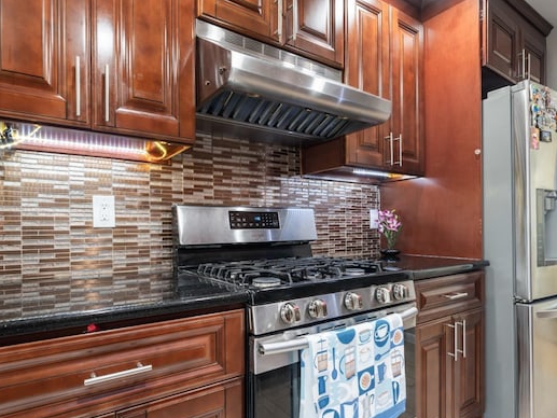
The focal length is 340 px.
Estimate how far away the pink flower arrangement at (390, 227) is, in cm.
227.9
